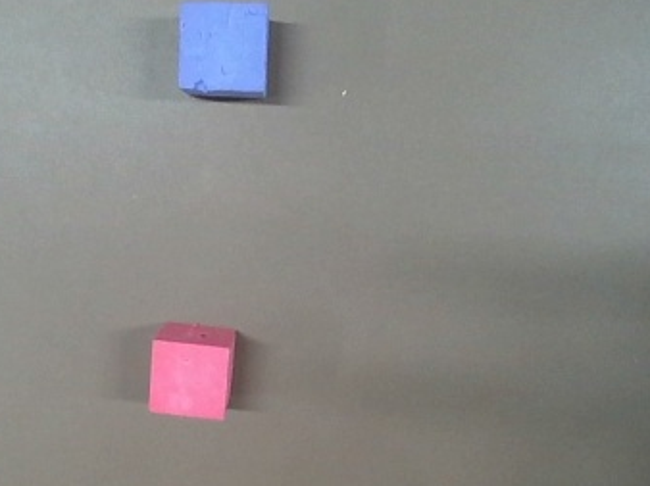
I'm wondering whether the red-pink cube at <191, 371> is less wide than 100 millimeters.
yes
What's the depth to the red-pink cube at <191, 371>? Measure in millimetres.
570 millimeters
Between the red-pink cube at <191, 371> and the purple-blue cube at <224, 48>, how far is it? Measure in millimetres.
235 millimeters
